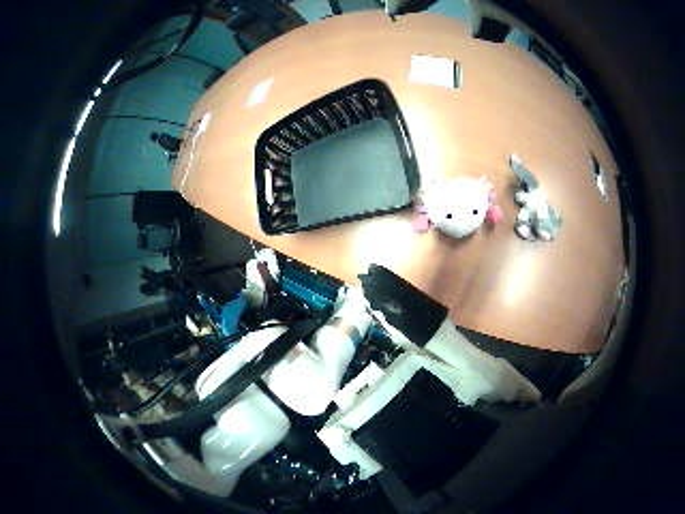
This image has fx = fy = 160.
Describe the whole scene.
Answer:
A fisheye view shows a wooden table with a black basket, a white and pink plush toy and a grey plush toy on it. White and black robot parts fill the lower part of the view. The surroundings are dark and cluttered, with a bright strip of light on the left.
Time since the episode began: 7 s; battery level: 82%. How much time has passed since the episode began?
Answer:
7 s have passed since the episode began.
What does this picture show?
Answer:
It shows a fisheye view of a wooden tabletop holding a basket and two soft toys, with robot equipment in front of it.
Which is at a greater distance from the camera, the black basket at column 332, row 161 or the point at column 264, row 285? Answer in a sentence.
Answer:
From the camera's viewpoint, the farther of the black basket at column 332, row 161 and the point at column 264, row 285 is the point at column 264, row 285.
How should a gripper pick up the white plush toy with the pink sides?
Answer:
Close the gripper gently around its soft body and lift it without squeezing hard.
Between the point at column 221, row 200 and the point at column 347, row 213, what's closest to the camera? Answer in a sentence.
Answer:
Comparing the point at column 221, row 200 and the point at column 347, row 213, the smaller distance from the camera belongs to the point at column 347, row 213.
